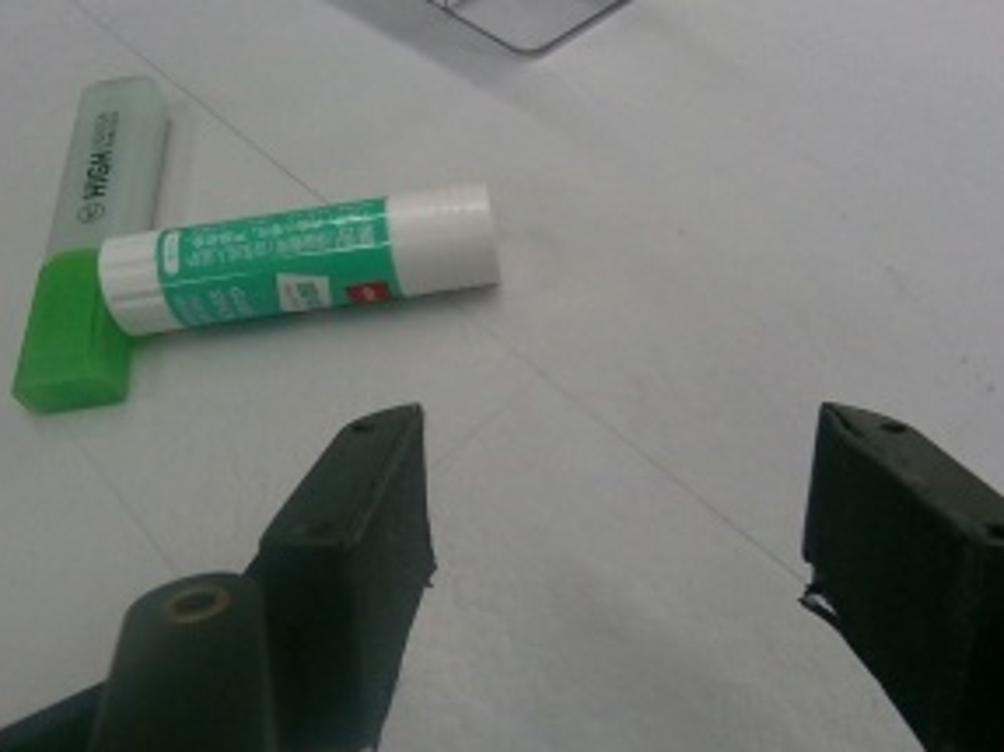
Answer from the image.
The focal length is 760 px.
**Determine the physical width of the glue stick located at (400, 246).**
About 2.4 cm.

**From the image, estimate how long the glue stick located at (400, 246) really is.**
About 9.5 cm.

